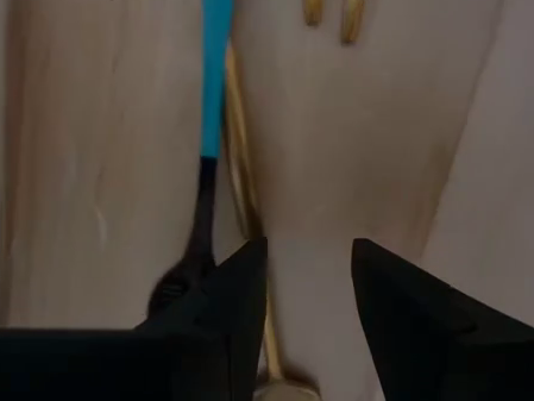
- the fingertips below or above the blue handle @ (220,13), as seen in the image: below
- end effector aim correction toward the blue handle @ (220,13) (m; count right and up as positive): (-0.03, 0.06)
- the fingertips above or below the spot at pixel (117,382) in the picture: above
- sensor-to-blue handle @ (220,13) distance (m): 0.10
